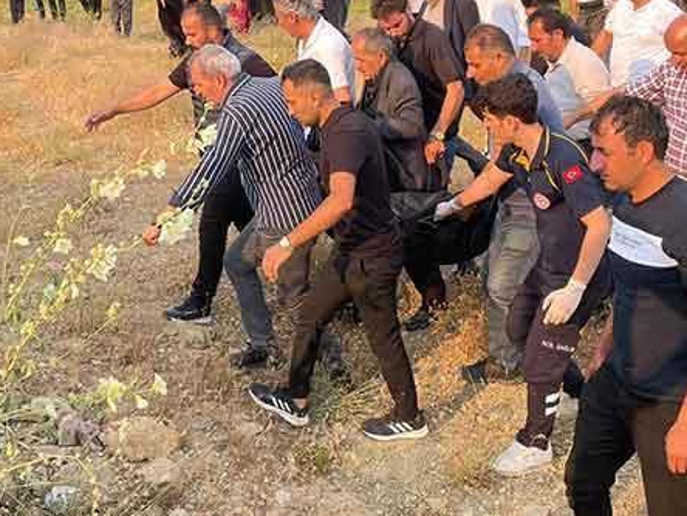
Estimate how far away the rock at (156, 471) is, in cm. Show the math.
Endpoints: (138, 474), (180, 468)
Real span ≈ 17.8 cm
Apparent span = √((180 - 138)² + (474 - 468)²) = 42 px
Focal length ≈ 970 px
Distance = focal length × real span / apparent span = 970 × 17.8 / 42 = 411.1 cm
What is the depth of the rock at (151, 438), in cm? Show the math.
Endpoints: (116, 438), (179, 438)
Real span ≈ 27.5 cm
Apparent span = 179 - 116 = 63 px
Distance = focal length × real span / apparent span = 970 × 27.5 / 63 = 423.4 cm
